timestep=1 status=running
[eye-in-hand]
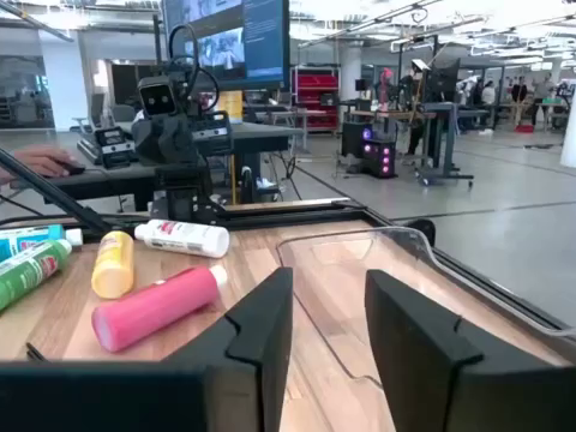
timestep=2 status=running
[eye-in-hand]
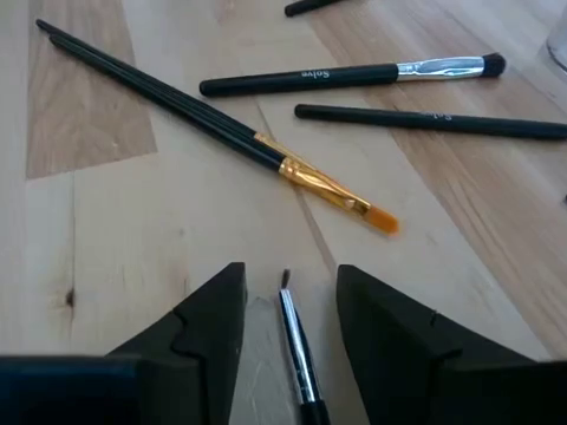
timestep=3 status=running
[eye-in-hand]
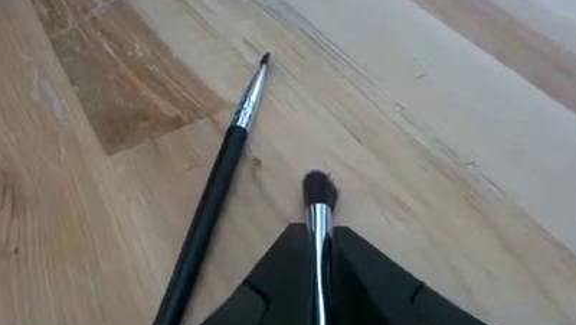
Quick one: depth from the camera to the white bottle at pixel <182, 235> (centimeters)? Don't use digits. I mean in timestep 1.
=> Sixty-two centimetres.
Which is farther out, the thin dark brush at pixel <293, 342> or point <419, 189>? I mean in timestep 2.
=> Point <419, 189>.
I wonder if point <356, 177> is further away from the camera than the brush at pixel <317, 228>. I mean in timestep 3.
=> Yes.
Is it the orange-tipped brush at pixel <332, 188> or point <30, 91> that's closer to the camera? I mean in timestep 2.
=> The orange-tipped brush at pixel <332, 188>.
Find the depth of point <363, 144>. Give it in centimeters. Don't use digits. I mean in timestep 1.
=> Five hundred thirty-four centimetres.
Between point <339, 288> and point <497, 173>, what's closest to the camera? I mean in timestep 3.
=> Point <339, 288>.
